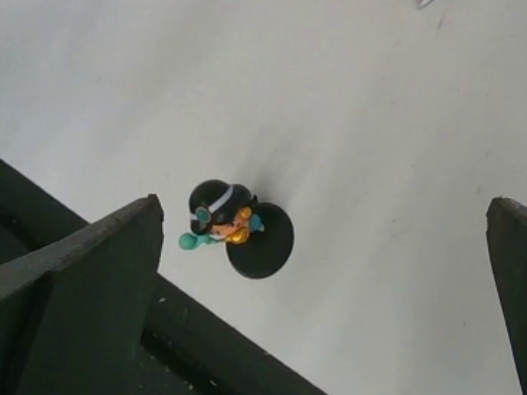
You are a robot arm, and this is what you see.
| left or right the dark-haired figurine @ (227, 214) | Left. |
